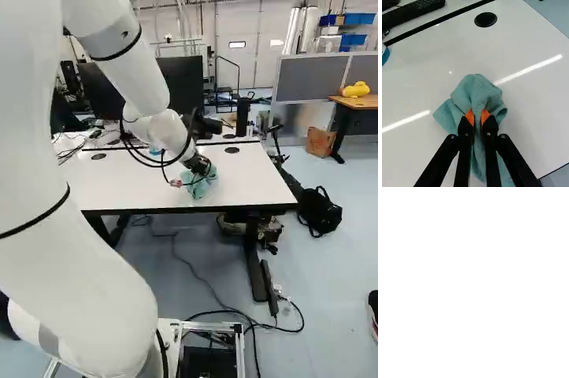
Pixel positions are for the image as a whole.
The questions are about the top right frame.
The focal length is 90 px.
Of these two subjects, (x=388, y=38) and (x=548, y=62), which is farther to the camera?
(x=388, y=38)

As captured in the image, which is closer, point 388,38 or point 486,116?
point 486,116

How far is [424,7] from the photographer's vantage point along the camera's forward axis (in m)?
0.418

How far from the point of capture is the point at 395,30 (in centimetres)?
42.6

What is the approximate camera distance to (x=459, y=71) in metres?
0.302

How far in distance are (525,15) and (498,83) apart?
306 mm

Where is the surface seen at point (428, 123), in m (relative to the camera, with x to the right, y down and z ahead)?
(-0.129, 0.081, 0.251)

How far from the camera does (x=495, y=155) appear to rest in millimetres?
96

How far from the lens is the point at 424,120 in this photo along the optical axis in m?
0.255

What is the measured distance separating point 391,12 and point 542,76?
2.281ft

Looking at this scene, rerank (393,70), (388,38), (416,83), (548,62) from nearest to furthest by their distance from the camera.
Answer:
(548,62), (416,83), (393,70), (388,38)

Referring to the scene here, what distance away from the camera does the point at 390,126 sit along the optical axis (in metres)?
0.262

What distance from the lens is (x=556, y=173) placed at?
17.5cm

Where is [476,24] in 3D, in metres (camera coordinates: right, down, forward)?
(0.004, -0.273, 0.372)

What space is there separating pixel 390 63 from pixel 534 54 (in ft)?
1.680

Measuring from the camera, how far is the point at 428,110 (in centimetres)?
26.5

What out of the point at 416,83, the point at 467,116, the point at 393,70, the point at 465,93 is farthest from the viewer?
the point at 393,70

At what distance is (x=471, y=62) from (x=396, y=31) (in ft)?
1.329

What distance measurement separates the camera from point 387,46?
0.401 m

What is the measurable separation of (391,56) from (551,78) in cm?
56.5

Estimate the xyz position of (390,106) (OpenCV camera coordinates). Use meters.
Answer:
(-0.264, 0.042, 0.286)

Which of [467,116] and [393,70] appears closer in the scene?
[467,116]

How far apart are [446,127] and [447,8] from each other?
523mm
